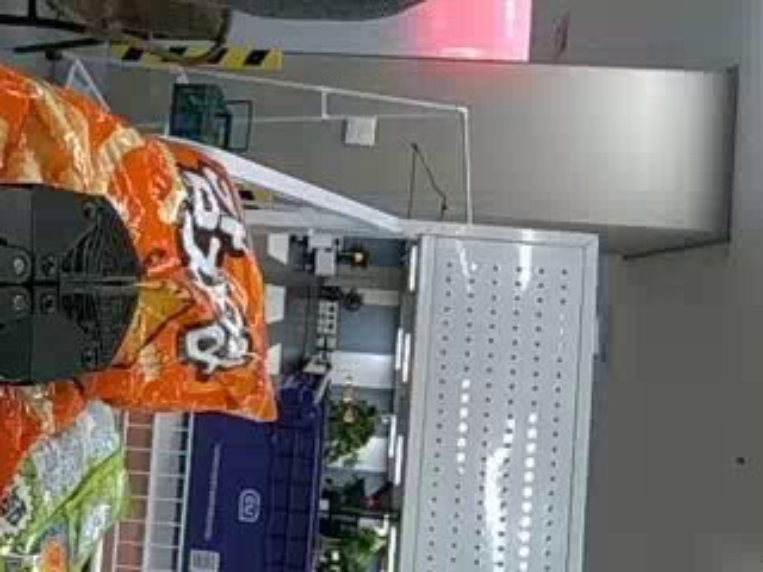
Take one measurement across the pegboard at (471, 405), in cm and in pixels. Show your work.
Real size ≈ 19.0 cm
Endpoints: (410, 402), (586, 413)
Size in pixels = √((586 − 410)² + (413 − 402)²) = 176 px
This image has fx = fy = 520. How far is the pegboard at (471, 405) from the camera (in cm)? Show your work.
Distance from the camera = focal length × real size ÷ size in pixels = 520 × 19.0 ÷ 176 = 56.1 cm
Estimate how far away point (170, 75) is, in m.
2.28
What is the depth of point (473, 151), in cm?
221.3
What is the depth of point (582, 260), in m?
0.56
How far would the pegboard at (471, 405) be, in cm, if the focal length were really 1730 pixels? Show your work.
Distance from the camera = focal length × real size ÷ size in pixels = 1730 × 19.0 ÷ 176 = 186.8 cm
